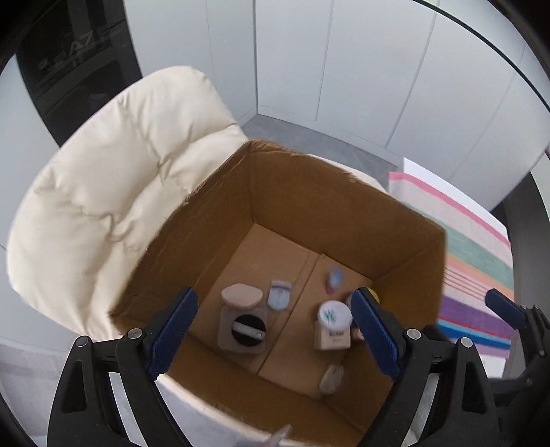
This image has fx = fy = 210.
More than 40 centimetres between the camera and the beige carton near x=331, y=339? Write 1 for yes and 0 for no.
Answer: 0
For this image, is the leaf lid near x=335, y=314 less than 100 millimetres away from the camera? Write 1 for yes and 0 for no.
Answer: 0
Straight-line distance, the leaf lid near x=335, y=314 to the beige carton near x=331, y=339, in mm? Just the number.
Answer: 42
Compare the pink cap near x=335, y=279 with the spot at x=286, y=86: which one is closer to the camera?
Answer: pink cap near x=335, y=279
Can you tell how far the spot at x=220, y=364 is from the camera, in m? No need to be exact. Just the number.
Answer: 0.26
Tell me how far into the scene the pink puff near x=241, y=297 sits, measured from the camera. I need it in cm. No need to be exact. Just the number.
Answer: 33
